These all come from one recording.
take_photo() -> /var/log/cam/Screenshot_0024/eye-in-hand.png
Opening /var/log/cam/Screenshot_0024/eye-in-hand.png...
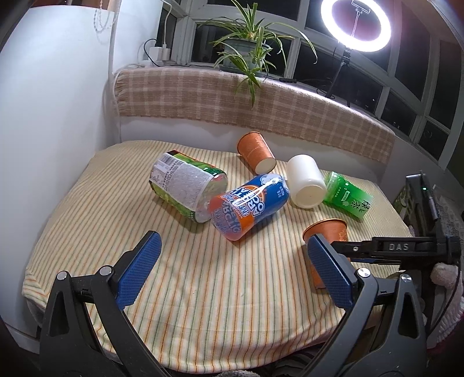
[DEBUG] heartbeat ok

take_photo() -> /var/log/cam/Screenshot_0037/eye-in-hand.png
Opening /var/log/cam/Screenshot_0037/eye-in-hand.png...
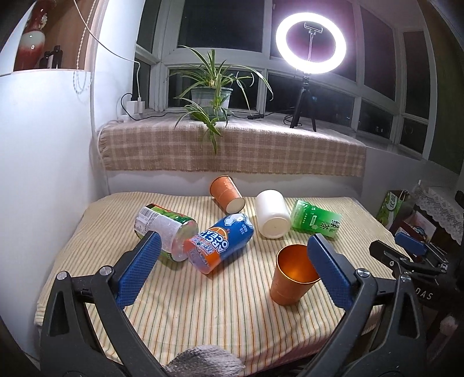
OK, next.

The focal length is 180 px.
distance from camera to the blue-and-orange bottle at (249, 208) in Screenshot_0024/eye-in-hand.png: 225 millimeters
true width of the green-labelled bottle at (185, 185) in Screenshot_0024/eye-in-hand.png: 72 millimeters
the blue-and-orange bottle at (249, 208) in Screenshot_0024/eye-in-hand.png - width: 55 millimeters
